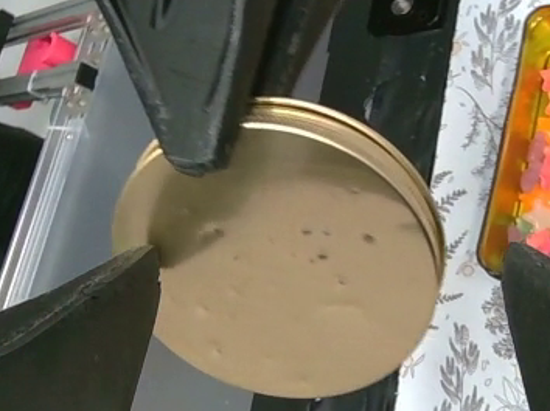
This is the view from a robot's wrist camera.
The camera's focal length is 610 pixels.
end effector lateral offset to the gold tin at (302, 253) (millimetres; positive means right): -7
